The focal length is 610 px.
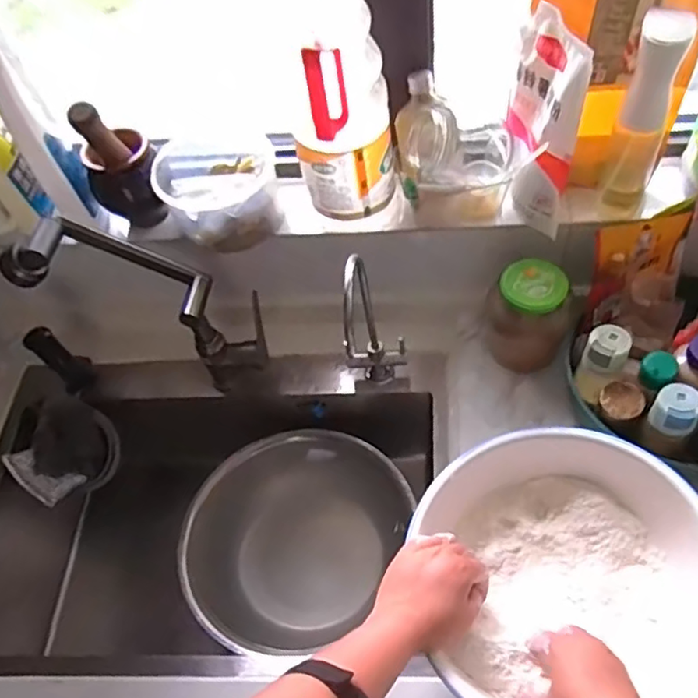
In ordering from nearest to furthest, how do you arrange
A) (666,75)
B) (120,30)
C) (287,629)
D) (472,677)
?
1. (472,677)
2. (666,75)
3. (287,629)
4. (120,30)

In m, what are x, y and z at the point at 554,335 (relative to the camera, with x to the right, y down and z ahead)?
(0.277, -0.013, 0.800)

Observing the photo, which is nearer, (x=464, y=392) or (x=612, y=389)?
(x=612, y=389)

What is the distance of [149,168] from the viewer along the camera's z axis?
80.5 centimetres

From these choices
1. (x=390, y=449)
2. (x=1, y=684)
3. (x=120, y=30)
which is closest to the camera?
(x=1, y=684)

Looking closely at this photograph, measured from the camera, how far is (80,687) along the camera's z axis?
691mm

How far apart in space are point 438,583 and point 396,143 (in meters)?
0.53

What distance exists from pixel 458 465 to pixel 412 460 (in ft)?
0.97

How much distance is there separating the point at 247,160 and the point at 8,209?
0.32 meters

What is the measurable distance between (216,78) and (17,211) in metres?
0.51

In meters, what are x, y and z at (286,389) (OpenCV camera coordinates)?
(-0.086, 0.067, 0.910)

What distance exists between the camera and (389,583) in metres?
0.56

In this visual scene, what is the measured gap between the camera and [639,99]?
66.3 cm

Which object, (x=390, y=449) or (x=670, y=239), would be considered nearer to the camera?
(x=670, y=239)

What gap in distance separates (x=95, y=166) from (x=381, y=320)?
40.5 cm

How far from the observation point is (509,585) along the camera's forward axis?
2.120 ft

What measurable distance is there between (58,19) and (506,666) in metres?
1.15

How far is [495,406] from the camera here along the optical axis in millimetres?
820

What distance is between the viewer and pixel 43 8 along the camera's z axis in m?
1.06

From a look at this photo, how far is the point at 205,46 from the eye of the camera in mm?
1218

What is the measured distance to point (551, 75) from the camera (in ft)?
2.21

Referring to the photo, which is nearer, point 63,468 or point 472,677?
point 472,677

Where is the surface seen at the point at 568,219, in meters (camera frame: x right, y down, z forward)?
(0.283, -0.158, 0.782)
